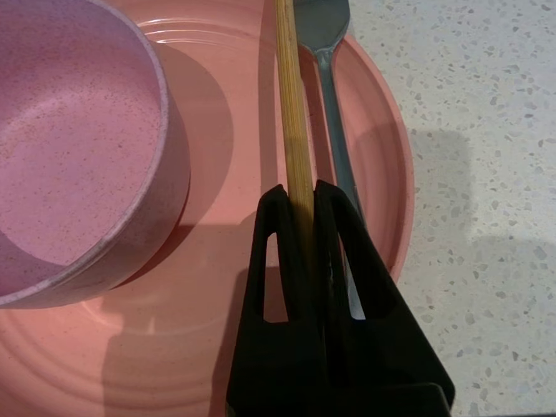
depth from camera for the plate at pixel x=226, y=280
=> That's 16.6 centimeters.
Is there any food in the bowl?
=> no
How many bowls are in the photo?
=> one
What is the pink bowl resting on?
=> a plate
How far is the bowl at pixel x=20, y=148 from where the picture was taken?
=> Depth: 18.1 centimeters.
